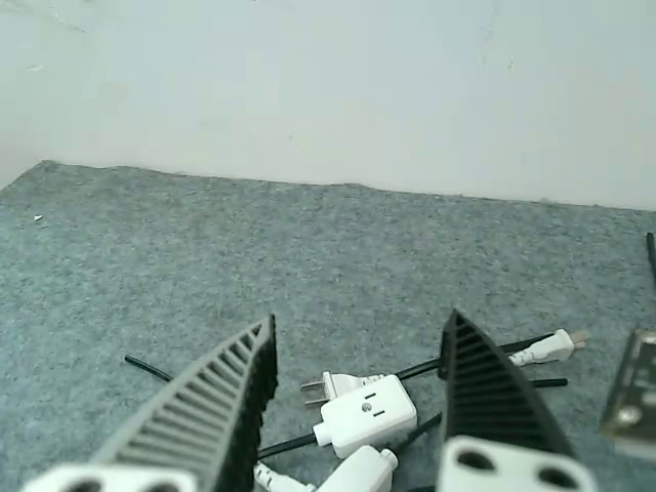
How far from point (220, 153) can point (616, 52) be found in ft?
1.21

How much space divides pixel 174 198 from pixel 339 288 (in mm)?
218

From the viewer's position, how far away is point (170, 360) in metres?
0.32

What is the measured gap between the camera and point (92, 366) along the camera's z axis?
12.40 inches

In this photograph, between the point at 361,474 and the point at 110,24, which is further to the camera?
the point at 110,24

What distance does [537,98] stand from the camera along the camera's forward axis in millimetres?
393

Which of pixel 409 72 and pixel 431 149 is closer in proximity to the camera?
pixel 409 72

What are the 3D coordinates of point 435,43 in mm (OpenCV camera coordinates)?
(90, -168, 383)

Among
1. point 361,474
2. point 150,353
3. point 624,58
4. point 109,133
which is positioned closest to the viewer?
point 361,474

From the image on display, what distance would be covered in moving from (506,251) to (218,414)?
0.35m

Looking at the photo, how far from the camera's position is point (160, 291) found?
0.37 m

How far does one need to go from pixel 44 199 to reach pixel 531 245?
479mm

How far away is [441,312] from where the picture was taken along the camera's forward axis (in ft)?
1.12

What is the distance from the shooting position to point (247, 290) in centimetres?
36.6

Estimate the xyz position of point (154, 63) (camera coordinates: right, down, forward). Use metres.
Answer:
(-0.165, -0.176, 0.445)

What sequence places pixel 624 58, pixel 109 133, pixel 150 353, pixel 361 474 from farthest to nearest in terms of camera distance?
pixel 109 133 → pixel 624 58 → pixel 150 353 → pixel 361 474

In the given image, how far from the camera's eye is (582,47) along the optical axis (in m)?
0.36

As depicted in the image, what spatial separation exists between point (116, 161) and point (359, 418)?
42.1 cm

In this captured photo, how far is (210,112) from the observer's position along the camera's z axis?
1.527 feet

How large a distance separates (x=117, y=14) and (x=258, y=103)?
147mm

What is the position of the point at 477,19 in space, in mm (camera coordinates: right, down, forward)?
(119, -179, 366)

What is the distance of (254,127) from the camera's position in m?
0.47

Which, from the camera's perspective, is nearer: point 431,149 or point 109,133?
point 431,149
